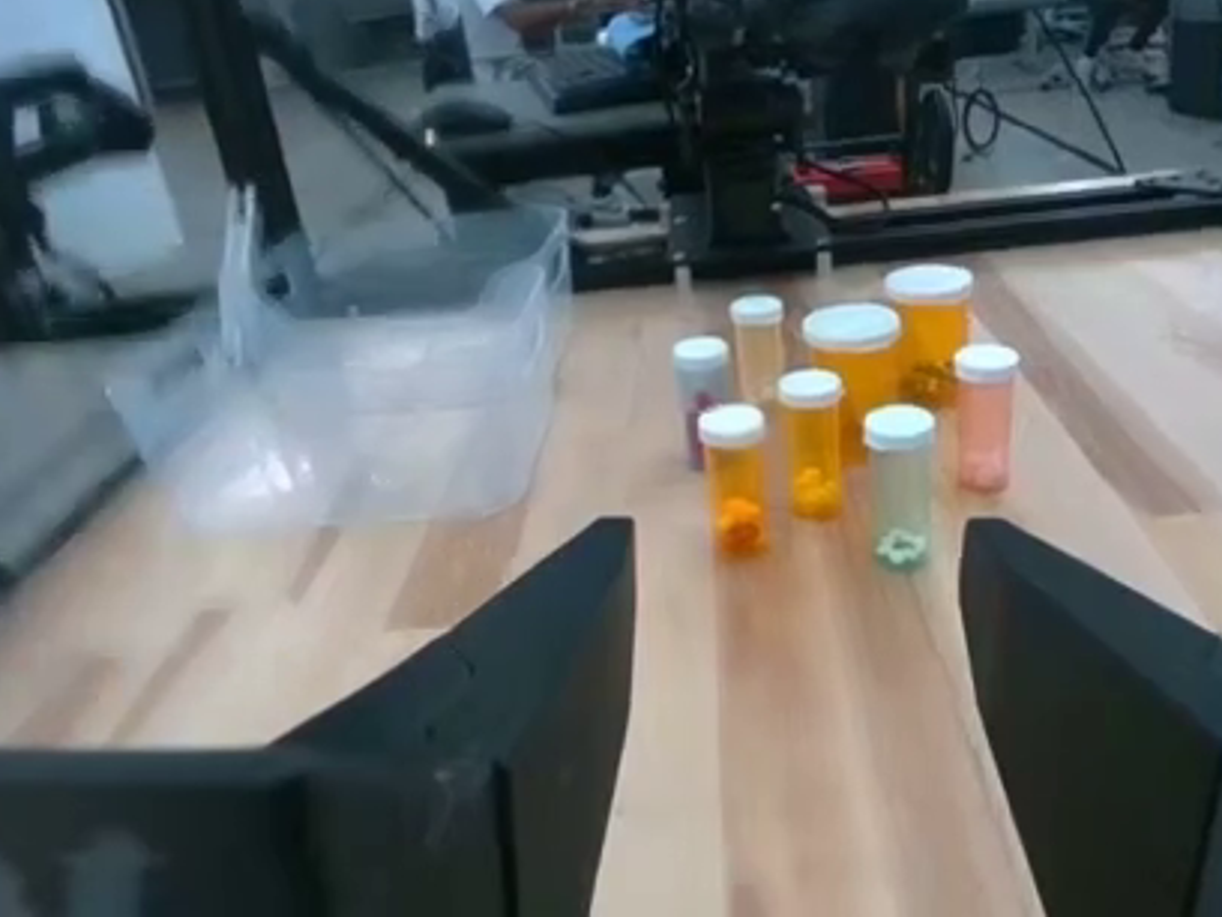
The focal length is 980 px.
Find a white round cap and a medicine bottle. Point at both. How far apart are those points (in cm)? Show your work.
White round cap: at (858, 328), depth: about 45.5 cm
Medicine bottle: at (897, 424), depth: about 37.4 cm
Gap across the image: about 4.2 cm
Depth gap = 45.5 - 37.4 = 8.1 cm
Total distance = sqrt(gap across the image^2 + depth gap^2) = sqrt(4.2^2 + 8.1^2) = 9.1 cm
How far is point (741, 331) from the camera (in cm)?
50.4
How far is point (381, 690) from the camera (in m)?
0.071
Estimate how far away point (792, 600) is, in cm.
38.2
